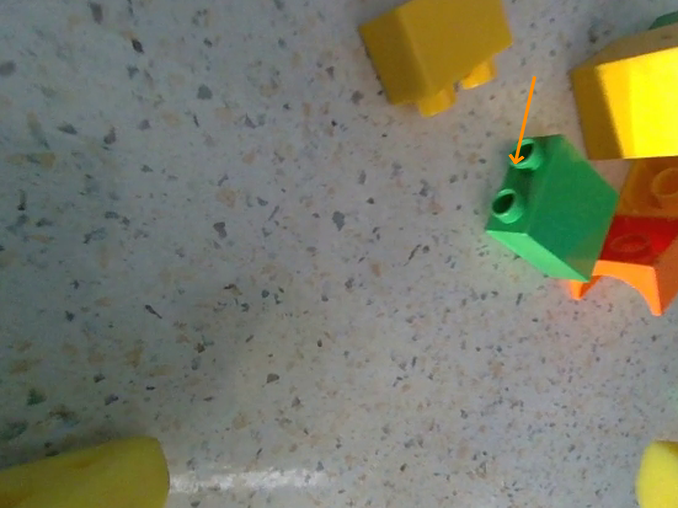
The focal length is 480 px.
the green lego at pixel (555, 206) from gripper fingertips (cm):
9
